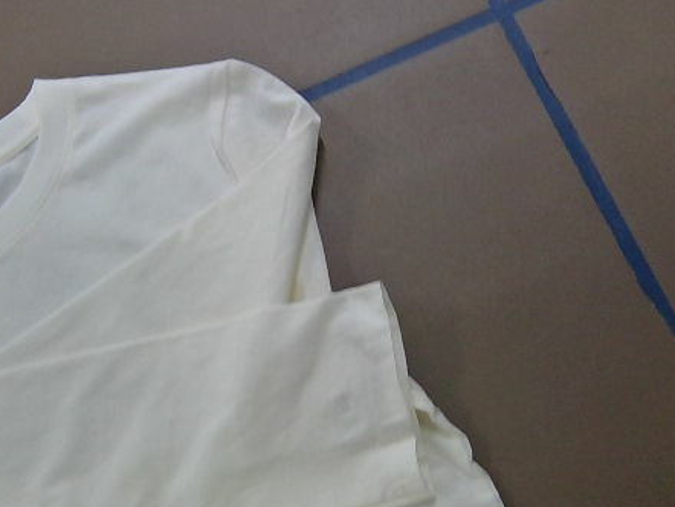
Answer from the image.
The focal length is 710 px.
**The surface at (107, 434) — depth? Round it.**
40 cm.

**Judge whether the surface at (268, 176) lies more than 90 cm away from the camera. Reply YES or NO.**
NO.

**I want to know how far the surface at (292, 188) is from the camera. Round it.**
44 cm.

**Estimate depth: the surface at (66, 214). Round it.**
44 cm.

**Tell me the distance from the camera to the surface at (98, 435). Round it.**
40 cm.

